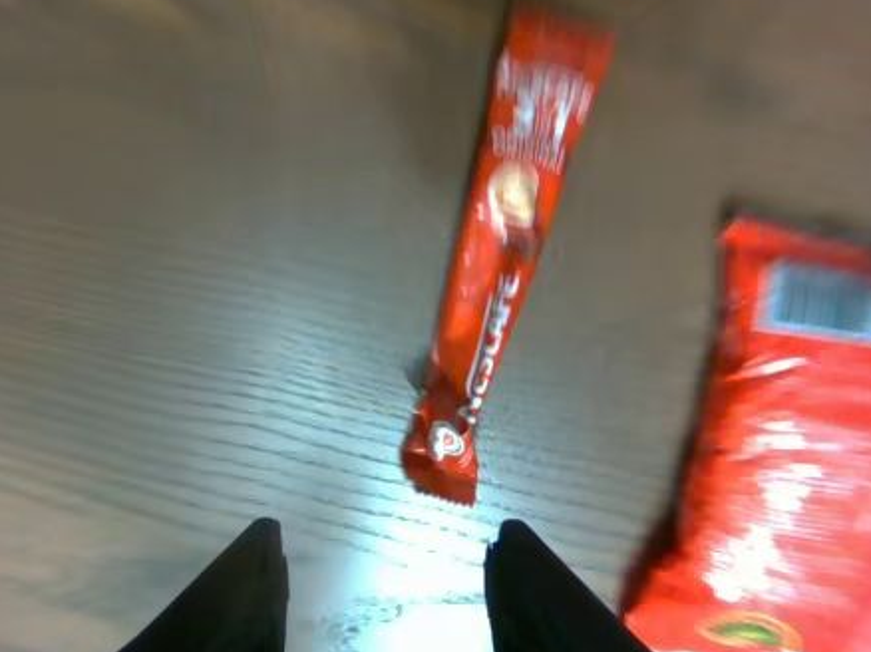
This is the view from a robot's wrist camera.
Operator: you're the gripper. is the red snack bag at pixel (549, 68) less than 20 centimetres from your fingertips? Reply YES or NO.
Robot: YES.
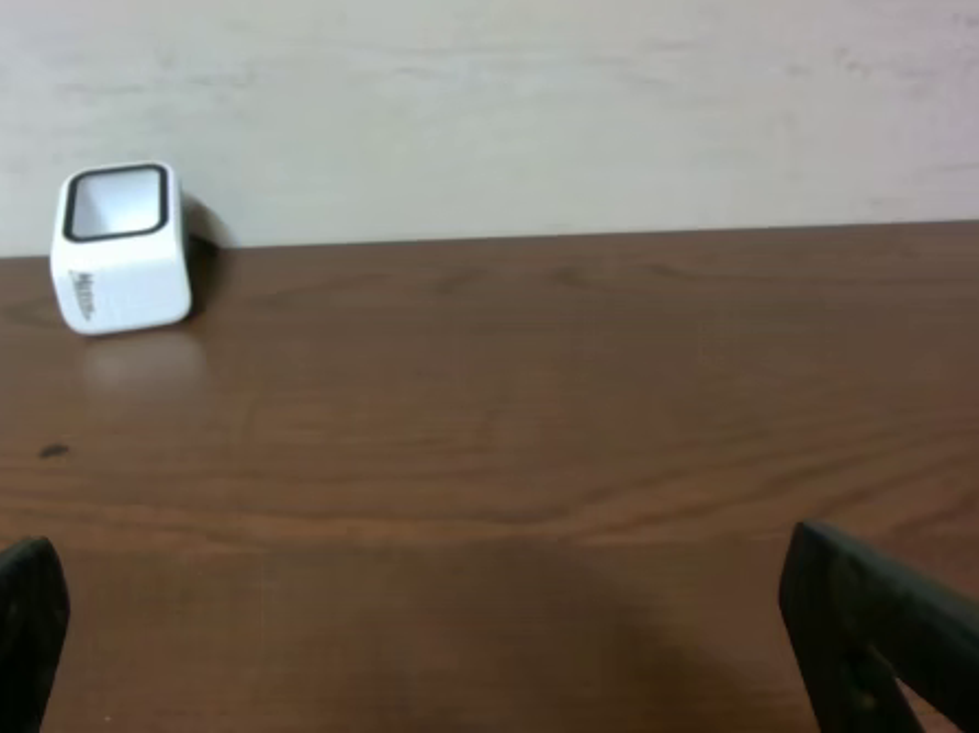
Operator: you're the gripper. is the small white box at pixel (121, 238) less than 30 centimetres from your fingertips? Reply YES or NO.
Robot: NO.
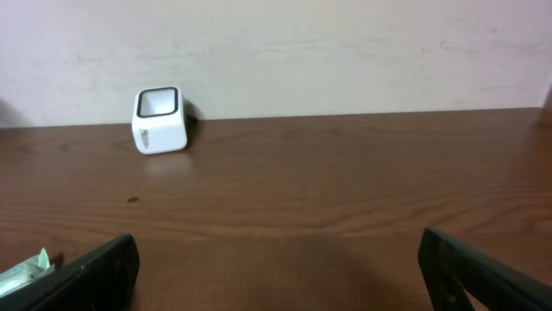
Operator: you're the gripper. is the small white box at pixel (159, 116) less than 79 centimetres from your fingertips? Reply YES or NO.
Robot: YES.
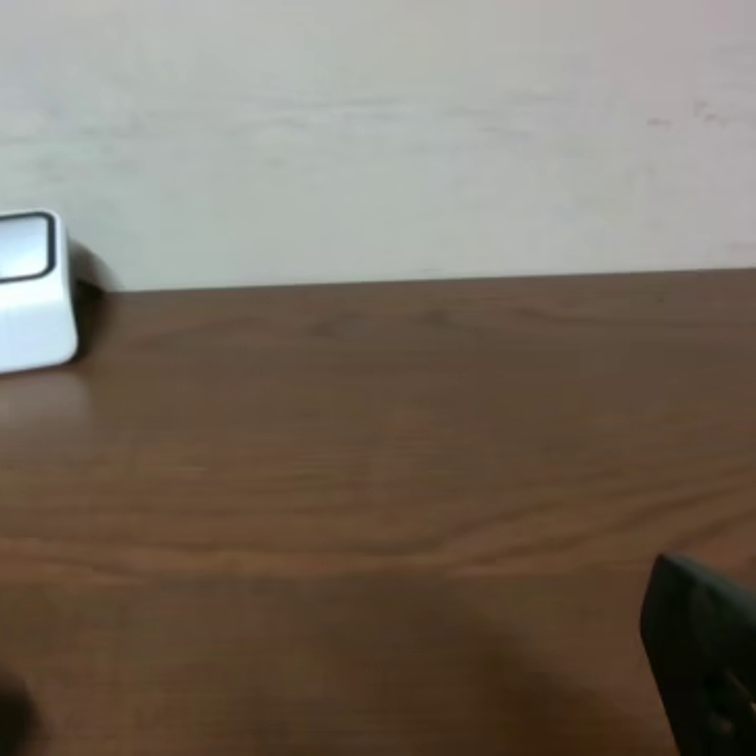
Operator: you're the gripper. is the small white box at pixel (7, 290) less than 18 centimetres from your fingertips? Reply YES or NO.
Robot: NO.
